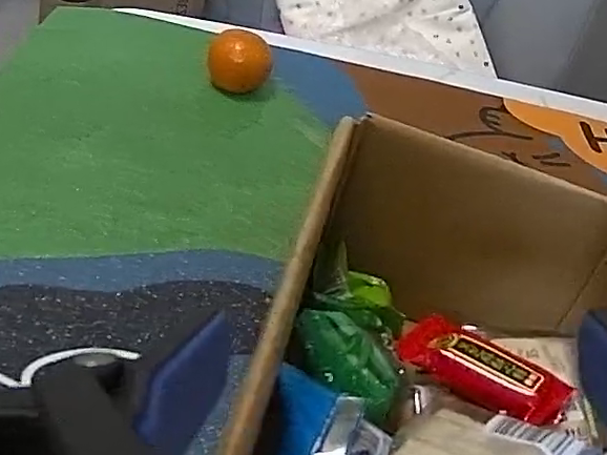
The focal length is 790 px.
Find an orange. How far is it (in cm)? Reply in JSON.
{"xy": [238, 61], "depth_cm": 48.8}
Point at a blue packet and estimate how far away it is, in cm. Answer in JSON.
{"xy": [310, 434], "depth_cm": 23.4}
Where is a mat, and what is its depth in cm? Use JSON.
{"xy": [100, 150], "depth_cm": 41.3}
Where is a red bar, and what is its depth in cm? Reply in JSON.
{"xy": [483, 366], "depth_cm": 29.8}
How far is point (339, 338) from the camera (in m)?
0.27
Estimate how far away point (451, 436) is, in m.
0.26
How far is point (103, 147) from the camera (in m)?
0.42
